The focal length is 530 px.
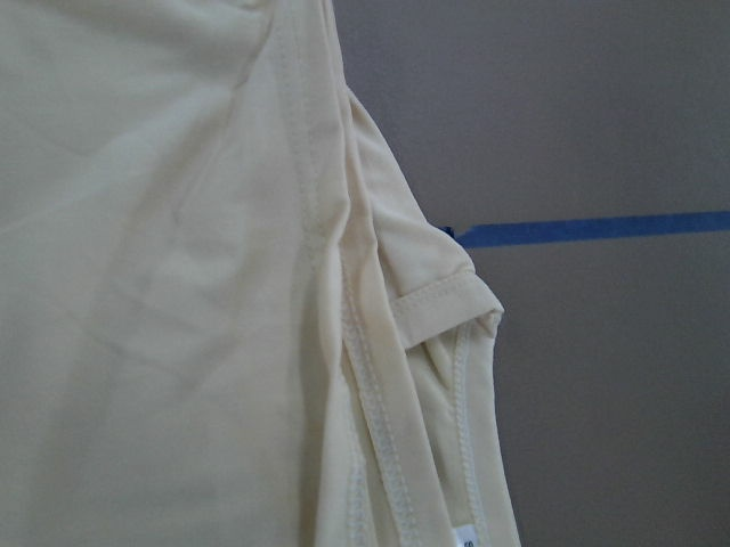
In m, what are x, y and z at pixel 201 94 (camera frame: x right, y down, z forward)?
(-0.062, -0.067, 0.199)

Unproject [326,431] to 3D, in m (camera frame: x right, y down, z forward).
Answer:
(-0.013, 0.053, 0.173)

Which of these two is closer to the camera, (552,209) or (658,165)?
(552,209)

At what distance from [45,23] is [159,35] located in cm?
3.8

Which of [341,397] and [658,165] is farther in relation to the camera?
[658,165]

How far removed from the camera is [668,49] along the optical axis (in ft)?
0.954

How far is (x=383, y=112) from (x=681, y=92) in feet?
0.569

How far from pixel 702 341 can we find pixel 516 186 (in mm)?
109

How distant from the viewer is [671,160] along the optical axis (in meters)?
0.265

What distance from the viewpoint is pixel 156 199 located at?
0.587 ft

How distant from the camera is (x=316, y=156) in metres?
0.197

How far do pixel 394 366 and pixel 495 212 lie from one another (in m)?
0.087

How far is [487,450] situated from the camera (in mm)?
189

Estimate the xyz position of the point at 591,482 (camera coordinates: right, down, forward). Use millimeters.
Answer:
(86, 80, 200)

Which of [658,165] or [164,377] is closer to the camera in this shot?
[164,377]

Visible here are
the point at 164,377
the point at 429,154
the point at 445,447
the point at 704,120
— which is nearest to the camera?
the point at 164,377

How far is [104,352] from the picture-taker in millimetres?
160

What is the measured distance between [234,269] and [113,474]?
0.071m

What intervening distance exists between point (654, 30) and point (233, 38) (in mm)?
234

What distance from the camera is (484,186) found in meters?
0.229

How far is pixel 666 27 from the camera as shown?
0.296 m

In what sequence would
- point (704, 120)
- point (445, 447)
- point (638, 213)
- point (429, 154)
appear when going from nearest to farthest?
point (445, 447), point (429, 154), point (638, 213), point (704, 120)

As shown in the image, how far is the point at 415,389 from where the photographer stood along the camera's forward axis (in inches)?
7.43
